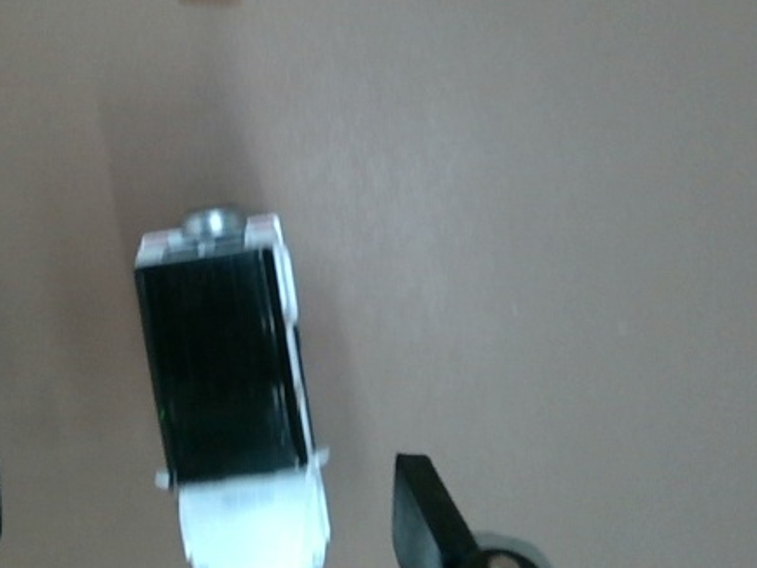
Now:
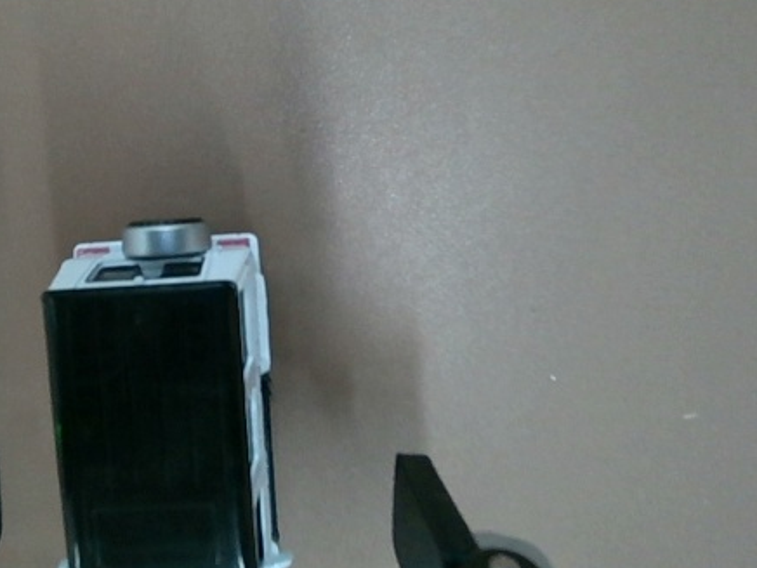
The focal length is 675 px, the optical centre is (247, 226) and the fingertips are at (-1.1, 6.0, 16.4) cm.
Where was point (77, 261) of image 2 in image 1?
[149, 245]
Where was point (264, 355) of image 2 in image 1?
[293, 308]
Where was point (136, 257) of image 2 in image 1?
[193, 238]
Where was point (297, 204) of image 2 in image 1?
[307, 196]
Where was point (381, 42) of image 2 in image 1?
[357, 67]
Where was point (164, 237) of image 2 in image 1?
[212, 220]
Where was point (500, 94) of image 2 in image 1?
[450, 99]
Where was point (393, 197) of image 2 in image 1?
[378, 183]
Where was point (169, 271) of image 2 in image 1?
[219, 246]
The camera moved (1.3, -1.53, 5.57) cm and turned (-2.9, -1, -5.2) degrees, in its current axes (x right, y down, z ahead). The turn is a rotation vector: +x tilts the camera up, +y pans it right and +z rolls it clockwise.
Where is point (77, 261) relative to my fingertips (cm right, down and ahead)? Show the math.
Same point in image 1: (149, 245)
Lens distortion: small
With the camera's turn undone = (149, 245) rotated by (2.9, 1, 5.2) degrees = (161, 202)
Disparity in x = 161 − 77 = 84 px
Pixels from centre = 161 − 247 = -86 px
Depth = (focal length × move right − pixels from centre × move ahead) ÷ disparity = (675 × 1.3 − (-86) × 5.57) ÷ 84 = (877.5 − (-479.02)) ÷ 84 = 1356.52 ÷ 84 = 16.1 cm
Right of the camera = (x − centre x) × depth ÷ focal length = (77 − 247) × 16.1 ÷ 675 = -4.1 cm
Down from the camera = (y − centre y) × depth ÷ focal length = (261 − 226) × 16.1 ÷ 675 = 0.8 cm
Offset = (right, down, depth) − fingertips = (-4.1, 0.8, 16.1) − (-1.1, 6.0, 16.4) = (-3.0, -5.2, -0.3) cm
Between the fingers? no
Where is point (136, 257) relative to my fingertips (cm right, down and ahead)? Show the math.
Same point in image 1: (193, 238)
Lens distortion: small
With the camera's turn undone = (193, 238) rotated by (2.9, 1, 5.2) degrees = (205, 199)
Disparity in x = 205 − 136 = 69 px
Pixels from centre = 205 − 247 = -42 px
Depth = (focal length × move right − pixels from centre × move ahead) ÷ disparity = (675 × 1.3 − (-42) × 5.57) ÷ 69 = (877.5 − (-233.94)) ÷ 69 = 1111.44 ÷ 69 = 16.1 cm
Right of the camera = (x − centre x) × depth ÷ focal length = (136 − 247) × 16.1 ÷ 675 = -2.6 cm
Down from the camera = (y − centre y) × depth ÷ focal length = (257 − 226) × 16.1 ÷ 675 = 0.7 cm
Offset = (right, down, depth) − fingertips = (-2.6, 0.7, 16.1) − (-1.1, 6.0, 16.4) = (-1.5, -5.3, -0.3) cm
Between the fingers? no
